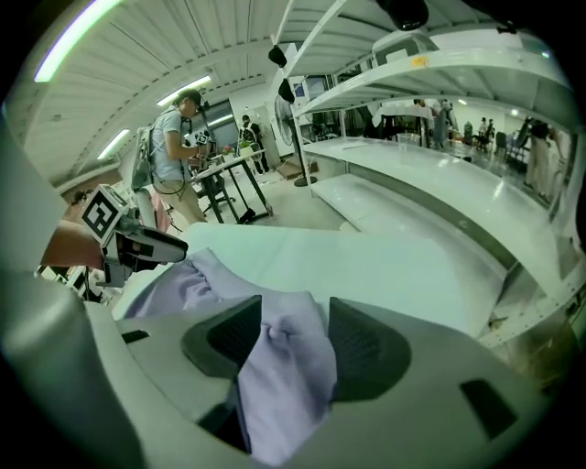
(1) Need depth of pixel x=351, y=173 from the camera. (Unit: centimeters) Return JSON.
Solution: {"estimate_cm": 170.9}
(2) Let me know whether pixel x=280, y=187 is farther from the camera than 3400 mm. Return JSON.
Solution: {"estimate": false}
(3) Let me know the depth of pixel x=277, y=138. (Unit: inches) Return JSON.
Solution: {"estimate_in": 141.6}
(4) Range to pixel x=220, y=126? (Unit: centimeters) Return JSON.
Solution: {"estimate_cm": 338.7}
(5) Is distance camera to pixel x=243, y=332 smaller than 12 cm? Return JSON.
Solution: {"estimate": true}
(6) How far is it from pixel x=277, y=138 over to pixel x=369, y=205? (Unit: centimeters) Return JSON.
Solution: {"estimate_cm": 371.8}
